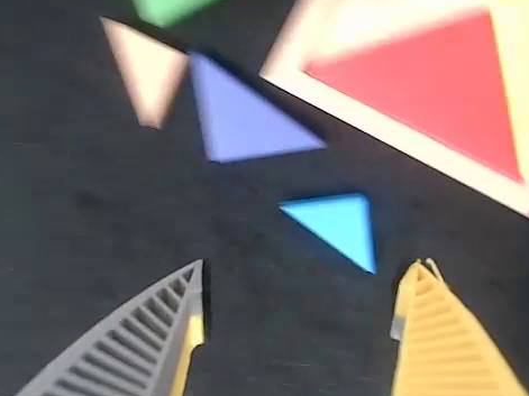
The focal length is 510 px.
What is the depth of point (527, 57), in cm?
18.8
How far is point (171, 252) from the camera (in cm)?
24.8
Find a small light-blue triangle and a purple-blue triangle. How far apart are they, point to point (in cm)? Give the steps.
Small light-blue triangle: pixel (337, 227), depth ≈ 21.7 cm
Purple-blue triangle: pixel (242, 113), depth ≈ 21.3 cm
Offset across the image ≈ 6.2 cm
Depth offset = 21.7 - 21.3 = 0.4 cm
Total distance = √(offset across the image² + depth offset²) = √(6.2² + 0.4²) = 6.2 cm
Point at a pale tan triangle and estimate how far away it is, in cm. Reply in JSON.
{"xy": [147, 70], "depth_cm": 21.7}
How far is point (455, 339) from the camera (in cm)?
9.5
